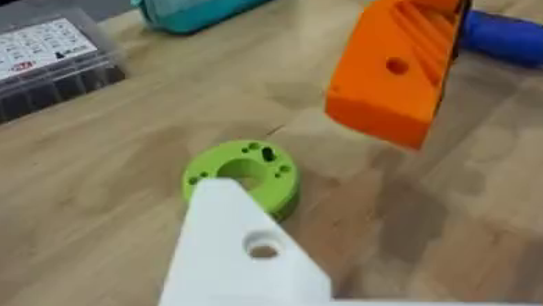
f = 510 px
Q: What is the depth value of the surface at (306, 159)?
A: Roughly 17.1 inches.
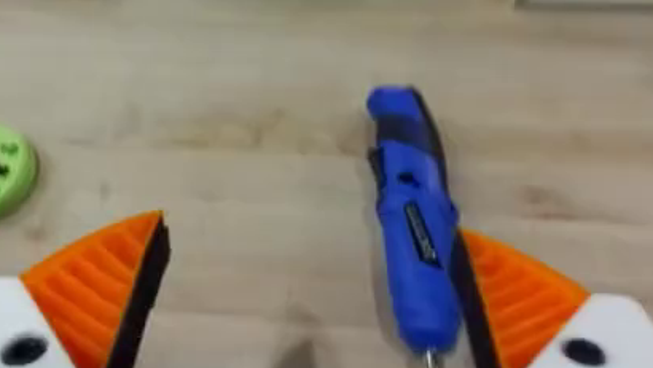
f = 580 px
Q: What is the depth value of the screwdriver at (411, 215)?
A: Roughly 15.4 inches.
